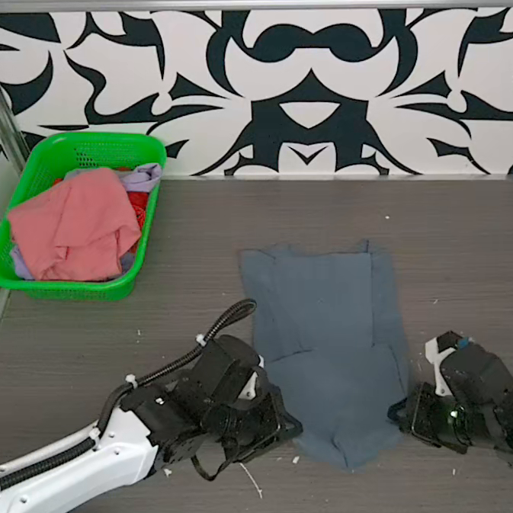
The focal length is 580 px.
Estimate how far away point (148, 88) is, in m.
1.11
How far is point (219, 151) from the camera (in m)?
1.23
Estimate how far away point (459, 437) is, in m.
0.69
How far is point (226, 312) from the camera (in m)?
0.66
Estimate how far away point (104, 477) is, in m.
0.54
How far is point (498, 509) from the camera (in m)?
0.82
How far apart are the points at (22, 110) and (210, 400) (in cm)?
81.0
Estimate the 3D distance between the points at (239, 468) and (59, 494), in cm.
40.1
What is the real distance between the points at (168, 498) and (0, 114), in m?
0.77
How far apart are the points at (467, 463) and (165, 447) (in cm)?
49.6
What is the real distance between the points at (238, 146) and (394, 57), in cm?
36.7
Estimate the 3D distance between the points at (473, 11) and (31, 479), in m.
0.95
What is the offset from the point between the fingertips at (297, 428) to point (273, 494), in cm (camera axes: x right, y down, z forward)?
-3.5, 10.5, 2.9
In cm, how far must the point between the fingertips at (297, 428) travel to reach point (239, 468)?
12.3
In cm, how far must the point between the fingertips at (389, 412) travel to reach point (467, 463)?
15.5
